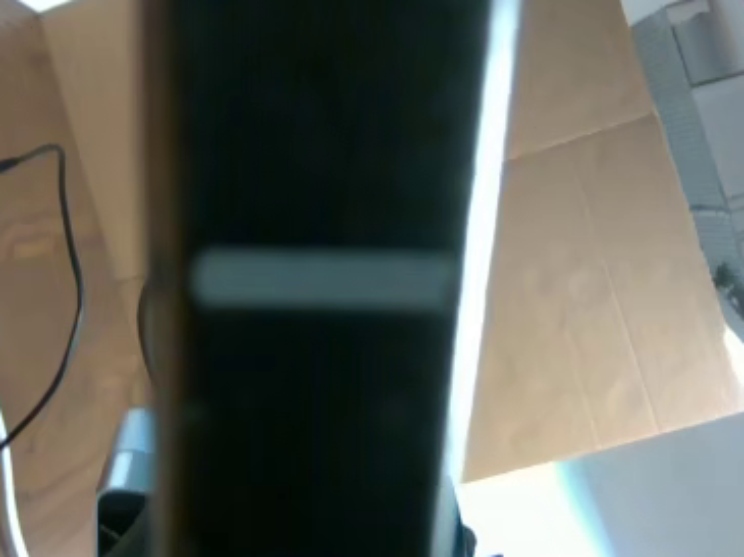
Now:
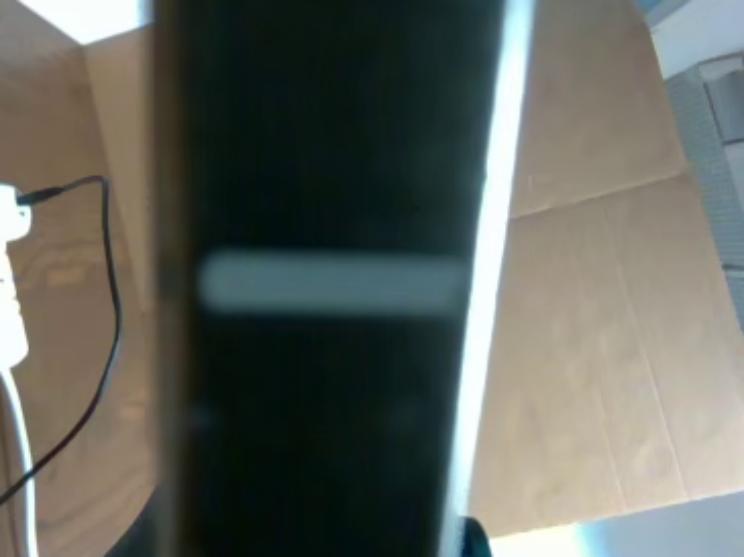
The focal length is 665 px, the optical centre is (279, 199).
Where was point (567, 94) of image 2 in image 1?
[532, 41]
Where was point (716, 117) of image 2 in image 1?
[684, 60]
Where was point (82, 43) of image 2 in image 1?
[38, 11]
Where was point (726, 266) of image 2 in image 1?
[695, 206]
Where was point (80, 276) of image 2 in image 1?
[47, 248]
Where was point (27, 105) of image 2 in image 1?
out of view
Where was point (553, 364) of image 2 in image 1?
[526, 310]
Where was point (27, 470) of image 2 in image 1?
[0, 443]
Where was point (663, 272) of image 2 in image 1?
[631, 214]
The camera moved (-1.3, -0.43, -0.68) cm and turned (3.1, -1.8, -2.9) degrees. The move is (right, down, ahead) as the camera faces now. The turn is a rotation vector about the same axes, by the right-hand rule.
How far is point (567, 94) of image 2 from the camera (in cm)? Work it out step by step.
Same point in image 1: (532, 41)
Lens distortion: small
Corrected for the turn = (532, 41) rotated by (-3.1, 1.8, 2.9) degrees = (560, 90)
Parallax in x = 560 - 567 = -7 px, too small to triangulate
Estimated depth ≈ 87.7 cm
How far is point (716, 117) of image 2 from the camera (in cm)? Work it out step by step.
Same point in image 1: (684, 60)
Lens distortion: small
Corrected for the turn = (684, 60) rotated by (-3.1, 1.8, 2.9) degrees = (715, 116)
Parallax in x = 715 - 716 = -1 px, too small to triangulate
Estimated depth ≈ 280.6 cm
